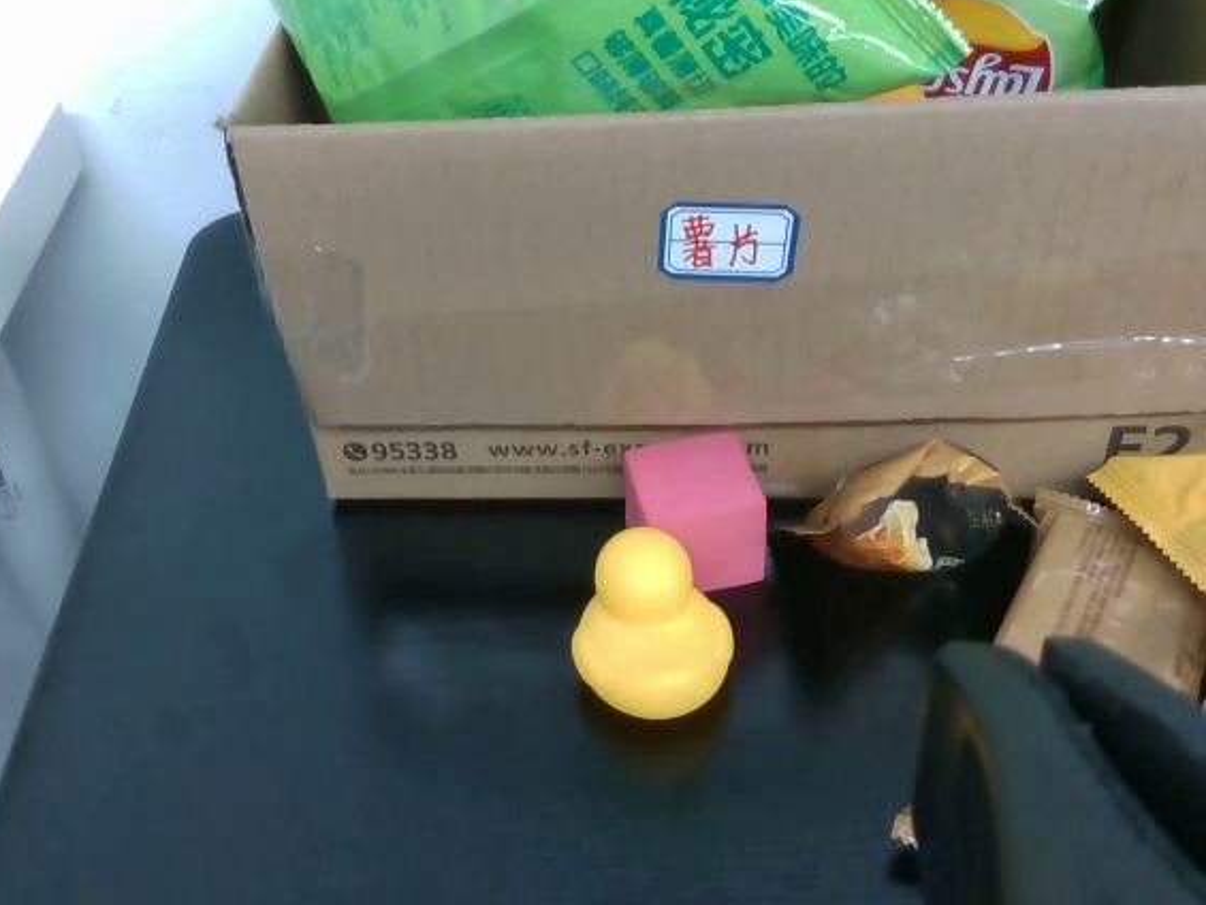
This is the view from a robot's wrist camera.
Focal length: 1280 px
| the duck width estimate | 0.04 m. |
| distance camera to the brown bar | 0.36 m. |
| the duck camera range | 0.37 m. |
